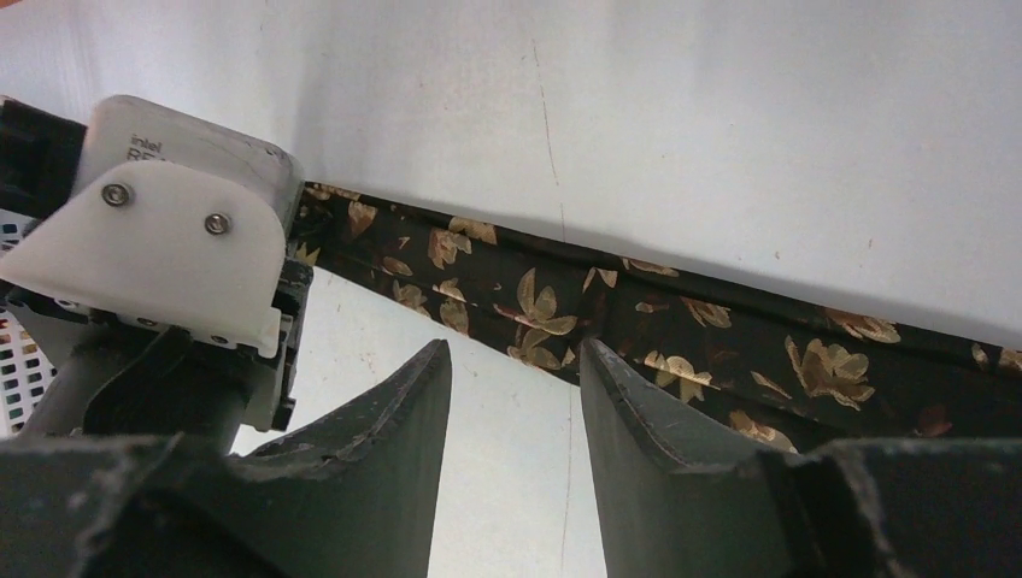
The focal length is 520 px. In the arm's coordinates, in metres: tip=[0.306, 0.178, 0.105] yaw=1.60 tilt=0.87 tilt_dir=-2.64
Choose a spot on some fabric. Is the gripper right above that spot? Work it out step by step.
Fabric: pixel (803, 372)
Going straight down, the gripper lands at: (610, 307)
Gap right in the picture: about 0.074 m
Gap up in the picture: about -0.019 m
Picture right, in the arm's axes = (cos(yaw), sin(yaw)) = (cos(1.60), sin(1.60)) = (-0.029, 1.000)
Picture up, in the arm's axes = (-sin(yaw), cos(yaw)) = (-1.000, -0.029)
Move = gap right * picture right + gap up * picture up = 0.074 * (-0.029, 1.000) + (-0.019) * (-1.000, -0.029) = (0.017, 0.075) m
Goal = tip + move = (0.306, 0.178) + (0.017, 0.075) = (0.323, 0.253) m
Length of the move = sqrt(0.017^2 + 0.075^2) = 0.077 m
Lined up (within 0.02 m)? 0.077 >= 0.02, so no
